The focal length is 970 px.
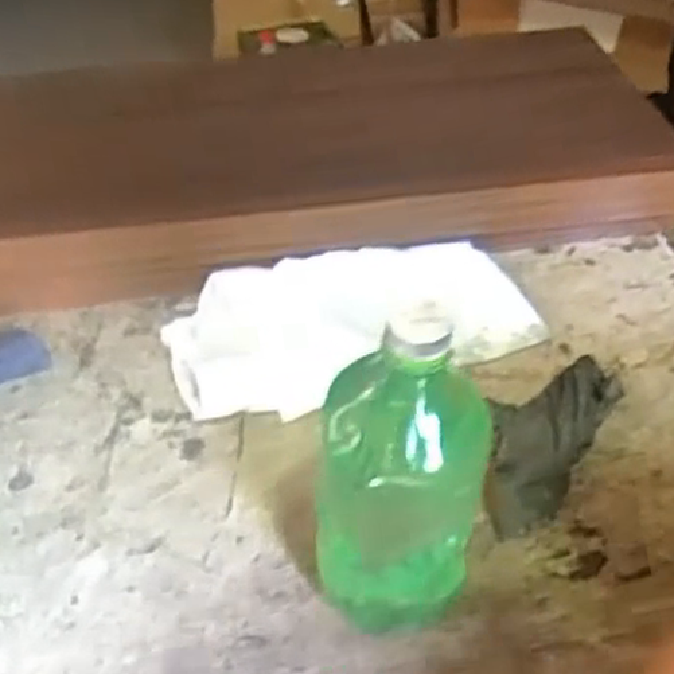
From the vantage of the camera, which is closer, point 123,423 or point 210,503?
point 210,503

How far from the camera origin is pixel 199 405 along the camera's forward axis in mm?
690

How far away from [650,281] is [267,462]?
0.362 m

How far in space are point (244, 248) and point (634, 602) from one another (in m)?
0.427

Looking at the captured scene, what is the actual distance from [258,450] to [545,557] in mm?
211

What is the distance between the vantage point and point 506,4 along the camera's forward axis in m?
2.480

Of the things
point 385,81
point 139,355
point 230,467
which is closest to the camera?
point 230,467

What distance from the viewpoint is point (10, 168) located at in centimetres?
82.2

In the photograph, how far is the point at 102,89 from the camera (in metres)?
0.953

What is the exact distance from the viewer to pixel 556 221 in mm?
817

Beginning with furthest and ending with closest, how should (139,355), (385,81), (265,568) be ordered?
(385,81), (139,355), (265,568)

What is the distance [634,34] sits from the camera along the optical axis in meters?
2.731

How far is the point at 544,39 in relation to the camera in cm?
103.8

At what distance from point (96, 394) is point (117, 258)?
124 millimetres

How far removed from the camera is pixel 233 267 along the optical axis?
0.812m

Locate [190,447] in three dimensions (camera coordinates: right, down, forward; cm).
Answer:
(-9.8, 7.4, 67.3)

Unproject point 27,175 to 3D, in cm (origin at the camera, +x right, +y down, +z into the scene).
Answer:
(-25.0, -13.2, 81.1)

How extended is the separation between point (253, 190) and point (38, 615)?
1.193 feet

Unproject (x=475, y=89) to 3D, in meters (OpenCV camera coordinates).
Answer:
(0.141, -0.252, 0.966)

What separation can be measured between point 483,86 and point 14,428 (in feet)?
1.833

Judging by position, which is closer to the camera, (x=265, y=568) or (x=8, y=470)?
(x=265, y=568)

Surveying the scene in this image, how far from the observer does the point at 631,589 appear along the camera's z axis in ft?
1.764

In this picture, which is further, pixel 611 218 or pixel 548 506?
pixel 611 218
